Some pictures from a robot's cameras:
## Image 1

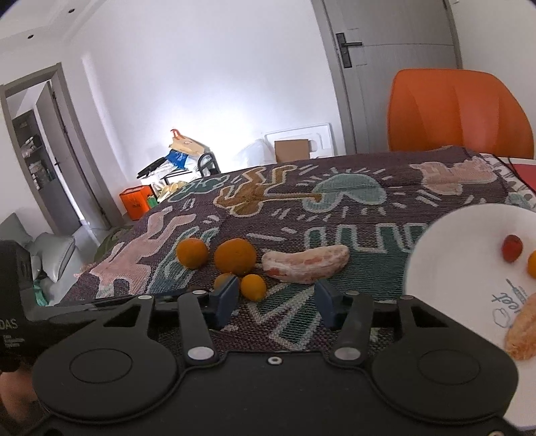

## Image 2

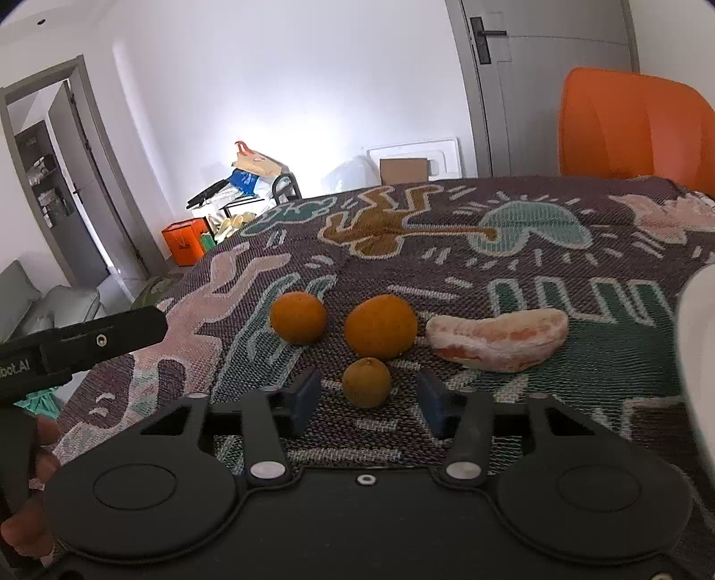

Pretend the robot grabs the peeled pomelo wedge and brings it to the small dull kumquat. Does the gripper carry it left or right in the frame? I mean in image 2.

left

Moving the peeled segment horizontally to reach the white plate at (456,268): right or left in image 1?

right

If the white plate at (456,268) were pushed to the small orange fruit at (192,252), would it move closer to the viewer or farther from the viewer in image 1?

farther

